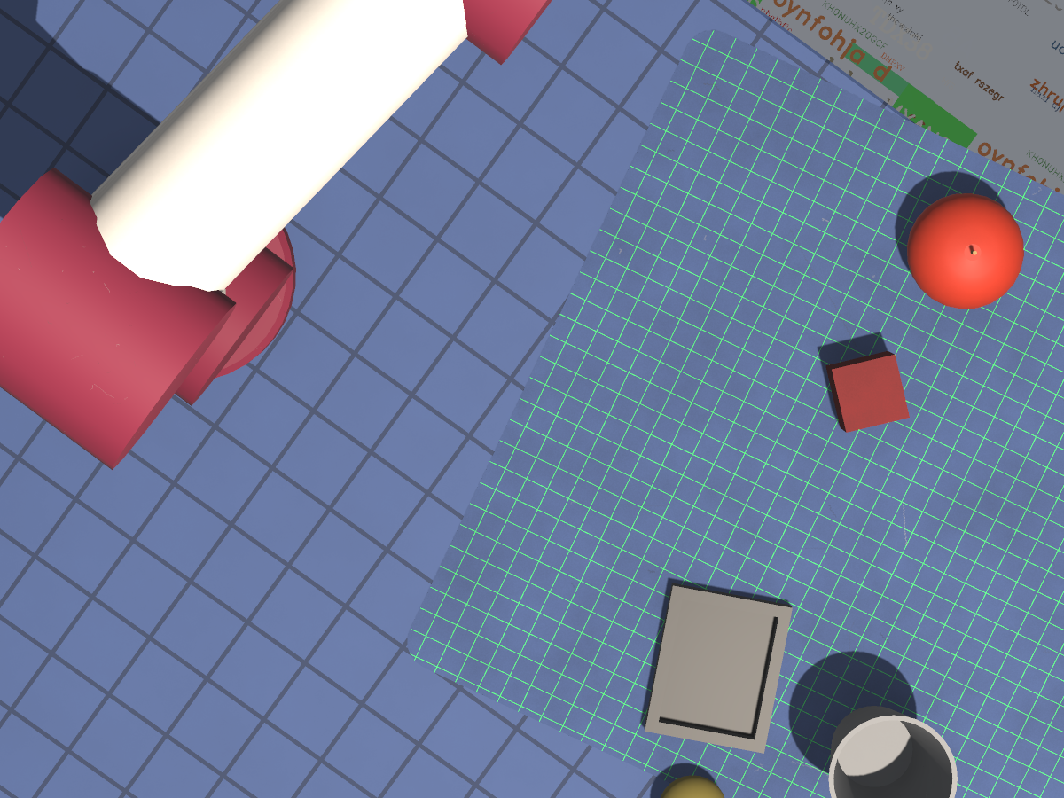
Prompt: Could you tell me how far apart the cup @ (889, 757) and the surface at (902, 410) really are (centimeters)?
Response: 22 cm.

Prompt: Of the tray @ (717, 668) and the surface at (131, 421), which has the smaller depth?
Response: The surface at (131, 421).

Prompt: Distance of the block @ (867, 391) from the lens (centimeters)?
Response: 204 cm.

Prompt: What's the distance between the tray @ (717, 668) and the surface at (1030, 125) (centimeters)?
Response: 97 cm.

